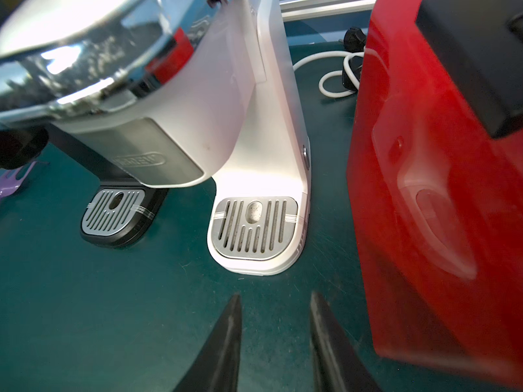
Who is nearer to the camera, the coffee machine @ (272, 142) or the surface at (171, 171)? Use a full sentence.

Of the surface at (171, 171) and the coffee machine @ (272, 142), the one nearer the lens is the surface at (171, 171).

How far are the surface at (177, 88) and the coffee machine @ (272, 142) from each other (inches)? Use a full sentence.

Taking depth into account, the surface at (177, 88) and the coffee machine @ (272, 142) are 5.1 in apart.

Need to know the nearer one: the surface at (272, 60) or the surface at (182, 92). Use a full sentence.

Comparing the surface at (272, 60) with the surface at (182, 92), the nearer to the camera is the surface at (182, 92).

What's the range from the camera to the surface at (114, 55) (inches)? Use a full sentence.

The estimated depth of the surface at (114, 55) from the camera is 3.2 in.

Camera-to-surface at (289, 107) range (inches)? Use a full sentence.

Looking through the camera, the surface at (289, 107) is about 7.5 in away.

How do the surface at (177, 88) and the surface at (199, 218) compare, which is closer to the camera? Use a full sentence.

Looking at the surface at (177, 88) and the surface at (199, 218), what sits nearer the lens is the surface at (177, 88).

